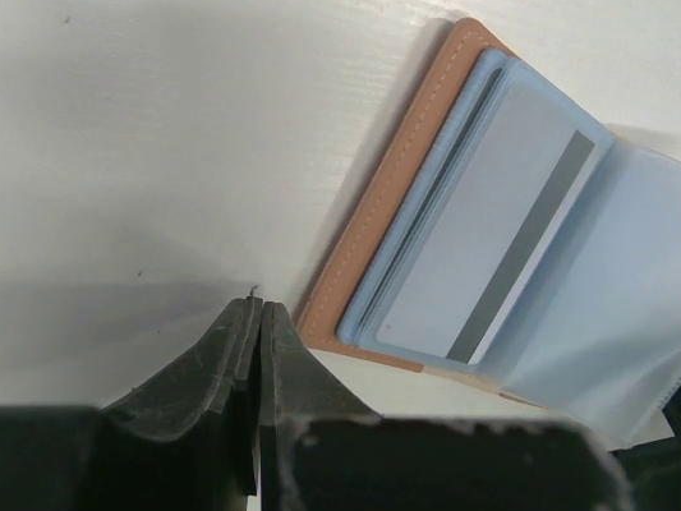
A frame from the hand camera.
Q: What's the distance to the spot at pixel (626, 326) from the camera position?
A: ~8.3 inches.
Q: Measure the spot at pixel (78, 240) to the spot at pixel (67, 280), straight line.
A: ~0.4 inches.
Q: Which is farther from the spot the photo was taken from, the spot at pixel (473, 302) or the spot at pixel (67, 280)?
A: The spot at pixel (473, 302).
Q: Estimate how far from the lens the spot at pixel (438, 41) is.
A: ~6.1 inches.
